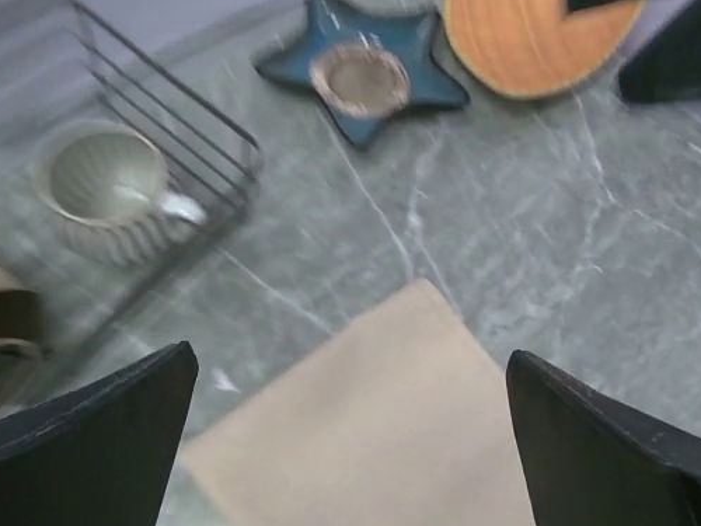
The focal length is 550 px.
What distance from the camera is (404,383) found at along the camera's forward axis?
459 millimetres

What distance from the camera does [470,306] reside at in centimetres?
49.9

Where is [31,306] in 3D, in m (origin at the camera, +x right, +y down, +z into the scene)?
(-0.217, 0.030, 0.377)

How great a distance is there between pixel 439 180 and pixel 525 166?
0.321 ft

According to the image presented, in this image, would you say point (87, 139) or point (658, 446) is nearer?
point (658, 446)

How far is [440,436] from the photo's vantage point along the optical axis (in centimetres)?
44.1

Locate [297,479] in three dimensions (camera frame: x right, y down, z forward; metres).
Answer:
(-0.041, 0.167, 0.417)

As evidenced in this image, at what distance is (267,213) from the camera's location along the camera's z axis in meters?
0.52

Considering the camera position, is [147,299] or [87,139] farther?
[147,299]

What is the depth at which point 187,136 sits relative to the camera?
55.4cm

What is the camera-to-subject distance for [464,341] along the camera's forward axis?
0.48 meters

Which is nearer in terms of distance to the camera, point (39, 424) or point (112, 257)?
point (39, 424)

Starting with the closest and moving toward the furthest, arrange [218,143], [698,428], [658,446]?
[658,446], [698,428], [218,143]

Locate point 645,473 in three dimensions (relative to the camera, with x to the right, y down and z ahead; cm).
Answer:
(4.0, 2.8, 7.1)

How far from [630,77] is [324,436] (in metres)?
0.36

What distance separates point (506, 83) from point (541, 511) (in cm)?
55.2

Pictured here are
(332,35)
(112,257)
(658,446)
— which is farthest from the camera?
(332,35)

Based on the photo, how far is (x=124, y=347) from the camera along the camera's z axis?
1.489ft

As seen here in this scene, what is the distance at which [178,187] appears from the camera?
1.731 feet

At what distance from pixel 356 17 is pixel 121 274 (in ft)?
1.23

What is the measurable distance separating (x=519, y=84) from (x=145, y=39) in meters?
0.39

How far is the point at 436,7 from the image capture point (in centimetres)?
67.4

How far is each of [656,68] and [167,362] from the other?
0.15 m
